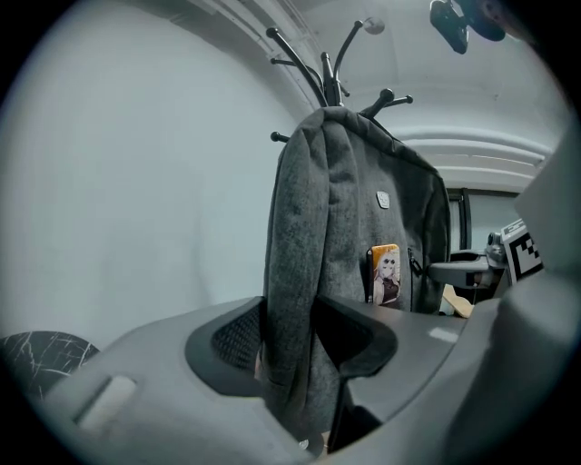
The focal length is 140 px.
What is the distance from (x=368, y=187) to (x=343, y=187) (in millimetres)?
48

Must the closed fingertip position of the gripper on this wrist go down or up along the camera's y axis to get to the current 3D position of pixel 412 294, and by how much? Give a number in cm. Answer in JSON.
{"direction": "down", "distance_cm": 3.4}

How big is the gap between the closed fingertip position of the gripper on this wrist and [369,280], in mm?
84

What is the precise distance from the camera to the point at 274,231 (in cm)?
9.4

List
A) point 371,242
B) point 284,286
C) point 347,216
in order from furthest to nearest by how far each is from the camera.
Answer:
point 371,242, point 347,216, point 284,286

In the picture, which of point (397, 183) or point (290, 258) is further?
point (397, 183)

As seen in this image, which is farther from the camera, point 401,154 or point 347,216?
point 401,154

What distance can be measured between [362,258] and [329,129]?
0.137m

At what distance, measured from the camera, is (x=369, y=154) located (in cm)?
14.1

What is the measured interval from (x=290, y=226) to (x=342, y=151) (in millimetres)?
91

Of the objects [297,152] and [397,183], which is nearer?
[297,152]

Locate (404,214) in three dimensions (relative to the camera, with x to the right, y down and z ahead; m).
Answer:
(0.152, -0.022, 0.151)

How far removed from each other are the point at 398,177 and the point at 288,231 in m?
0.173

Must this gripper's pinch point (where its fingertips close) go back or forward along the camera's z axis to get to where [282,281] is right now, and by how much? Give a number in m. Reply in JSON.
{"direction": "back", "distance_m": 0.024}

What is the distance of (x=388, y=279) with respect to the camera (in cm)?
13.1

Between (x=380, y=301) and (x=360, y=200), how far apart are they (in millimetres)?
119

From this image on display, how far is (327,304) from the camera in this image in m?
0.078

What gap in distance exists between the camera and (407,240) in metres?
0.149

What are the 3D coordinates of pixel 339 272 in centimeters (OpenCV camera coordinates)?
(4.1, 3.6, 11.0)

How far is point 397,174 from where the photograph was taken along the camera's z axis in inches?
5.87

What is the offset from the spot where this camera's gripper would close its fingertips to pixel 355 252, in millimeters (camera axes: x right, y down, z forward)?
(52, -34, 8)

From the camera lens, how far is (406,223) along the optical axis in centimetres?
15.1

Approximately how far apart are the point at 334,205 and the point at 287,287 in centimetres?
7.5

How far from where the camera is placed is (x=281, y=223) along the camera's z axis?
9.4cm

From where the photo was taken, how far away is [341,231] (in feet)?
0.366

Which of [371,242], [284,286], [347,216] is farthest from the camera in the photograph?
[371,242]

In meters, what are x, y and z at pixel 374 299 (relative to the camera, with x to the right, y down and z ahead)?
(0.097, 0.079, 0.135)
